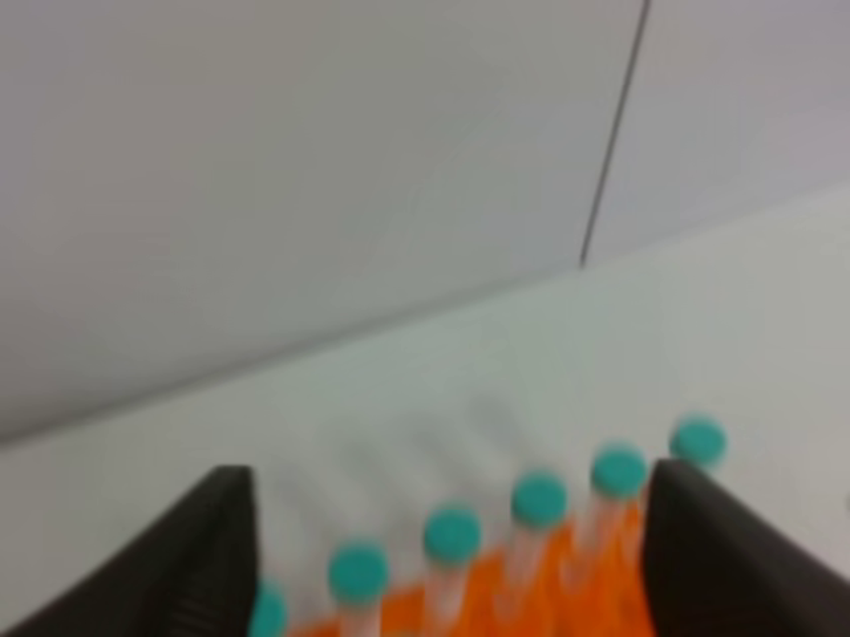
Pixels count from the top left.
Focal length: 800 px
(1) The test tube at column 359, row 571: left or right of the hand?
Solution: Left.
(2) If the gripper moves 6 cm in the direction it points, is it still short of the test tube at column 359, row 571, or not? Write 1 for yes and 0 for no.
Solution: 1
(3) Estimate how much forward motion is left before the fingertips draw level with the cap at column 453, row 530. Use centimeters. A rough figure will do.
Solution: Around 13 cm.
